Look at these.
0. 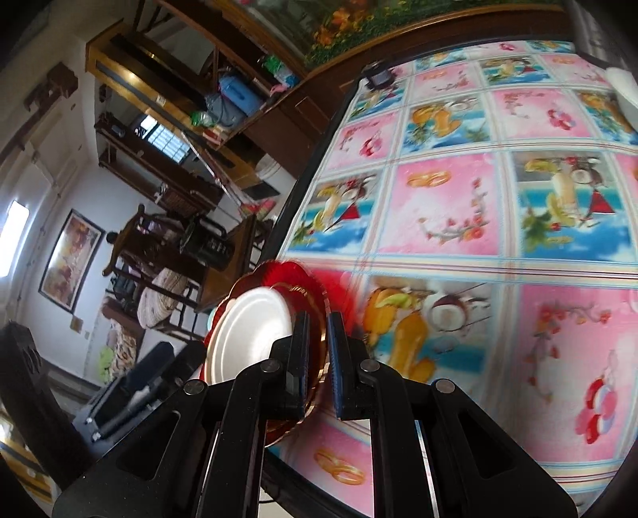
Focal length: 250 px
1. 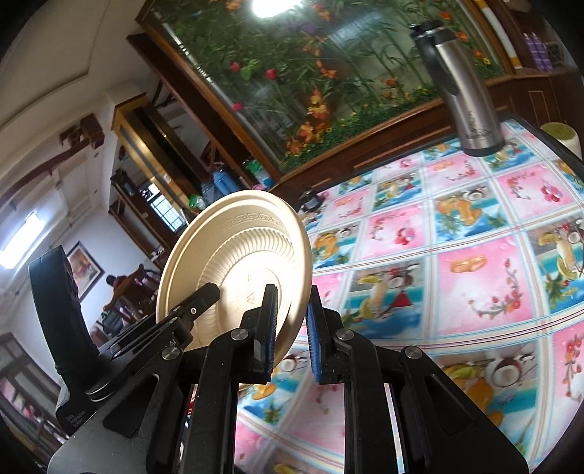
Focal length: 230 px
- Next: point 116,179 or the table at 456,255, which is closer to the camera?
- Of the table at 456,255 and point 116,179, the one nearer the lens is the table at 456,255.
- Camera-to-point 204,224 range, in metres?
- The distance between the lens and point 204,224 is 0.188 metres.
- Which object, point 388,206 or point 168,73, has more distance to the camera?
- Of the pair point 388,206 and point 168,73, the one farther out is point 168,73.
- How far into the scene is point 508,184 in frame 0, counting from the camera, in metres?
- Seen from the camera, point 508,184 in frame 0 lies at a depth of 0.173 metres.
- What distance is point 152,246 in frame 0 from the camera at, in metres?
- The image puts point 152,246 in frame 0 at a depth of 1.036 metres.
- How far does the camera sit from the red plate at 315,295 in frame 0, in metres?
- The red plate at 315,295 in frame 0 has a depth from the camera of 0.214 metres.
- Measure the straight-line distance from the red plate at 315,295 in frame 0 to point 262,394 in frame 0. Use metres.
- The Euclidean distance from the red plate at 315,295 in frame 0 to point 262,394 in frame 0 measures 0.148 metres.
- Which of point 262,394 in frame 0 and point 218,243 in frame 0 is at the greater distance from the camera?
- Out of point 262,394 in frame 0 and point 218,243 in frame 0, the one further from the camera is point 218,243 in frame 0.
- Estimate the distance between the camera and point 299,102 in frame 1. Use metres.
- The camera sees point 299,102 in frame 1 at a depth of 1.228 metres.
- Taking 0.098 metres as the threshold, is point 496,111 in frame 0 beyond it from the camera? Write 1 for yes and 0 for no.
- 1
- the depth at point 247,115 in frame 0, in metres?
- The estimated depth of point 247,115 in frame 0 from the camera is 1.440 metres.
